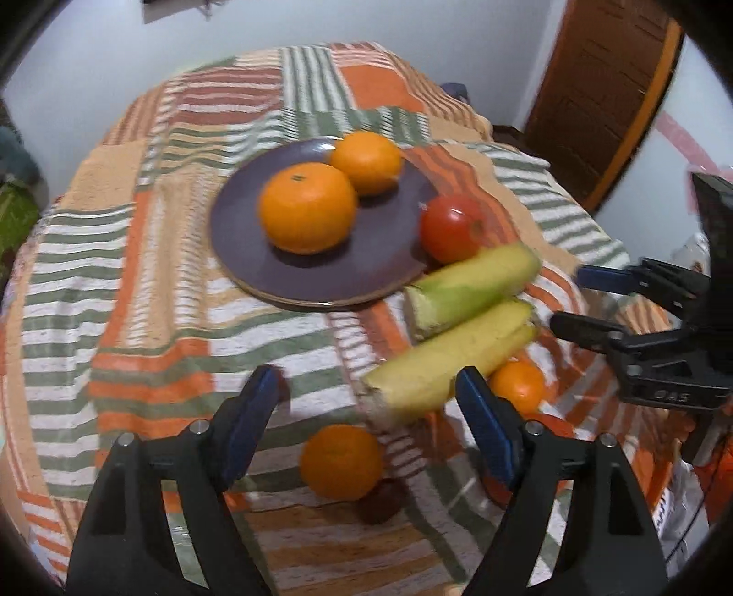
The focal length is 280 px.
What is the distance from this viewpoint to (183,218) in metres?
0.185

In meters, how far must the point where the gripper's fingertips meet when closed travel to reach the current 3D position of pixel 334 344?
0.035

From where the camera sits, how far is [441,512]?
4.17 inches

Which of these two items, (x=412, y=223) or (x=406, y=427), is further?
(x=412, y=223)

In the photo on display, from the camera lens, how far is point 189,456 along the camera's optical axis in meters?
0.056

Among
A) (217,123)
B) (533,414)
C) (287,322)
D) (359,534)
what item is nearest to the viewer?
(359,534)

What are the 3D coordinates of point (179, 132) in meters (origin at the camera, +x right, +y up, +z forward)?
(-0.227, 0.198, 0.241)

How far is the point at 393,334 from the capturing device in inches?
6.52

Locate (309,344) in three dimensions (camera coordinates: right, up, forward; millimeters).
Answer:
(-33, -28, 158)

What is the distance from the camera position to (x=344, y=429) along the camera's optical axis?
0.113m

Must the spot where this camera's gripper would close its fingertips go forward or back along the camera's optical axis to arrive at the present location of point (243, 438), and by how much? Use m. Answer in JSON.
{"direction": "back", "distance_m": 0.058}

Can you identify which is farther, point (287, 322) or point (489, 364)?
point (287, 322)

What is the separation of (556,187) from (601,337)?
31.8 cm

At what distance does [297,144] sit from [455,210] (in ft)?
0.592

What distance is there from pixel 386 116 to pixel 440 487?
404 mm

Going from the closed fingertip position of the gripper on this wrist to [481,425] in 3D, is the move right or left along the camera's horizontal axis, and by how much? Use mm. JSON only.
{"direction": "right", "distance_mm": 37}

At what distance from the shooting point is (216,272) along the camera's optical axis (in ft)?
0.595

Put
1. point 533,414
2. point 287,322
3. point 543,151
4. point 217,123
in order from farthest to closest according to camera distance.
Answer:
point 543,151
point 217,123
point 287,322
point 533,414

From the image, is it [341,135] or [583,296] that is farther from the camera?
[341,135]

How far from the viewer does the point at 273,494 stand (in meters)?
0.107

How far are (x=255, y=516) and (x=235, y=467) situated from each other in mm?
69

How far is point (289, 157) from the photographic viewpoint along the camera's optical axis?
238 mm

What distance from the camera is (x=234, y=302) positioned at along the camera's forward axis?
6.65 inches

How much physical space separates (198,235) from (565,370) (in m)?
0.287

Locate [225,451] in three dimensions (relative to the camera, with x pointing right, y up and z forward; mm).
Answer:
(-40, -44, 63)

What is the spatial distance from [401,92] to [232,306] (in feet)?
1.382

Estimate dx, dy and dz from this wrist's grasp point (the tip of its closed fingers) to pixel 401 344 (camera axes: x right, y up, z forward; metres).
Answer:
(0.020, 0.006, 0.031)
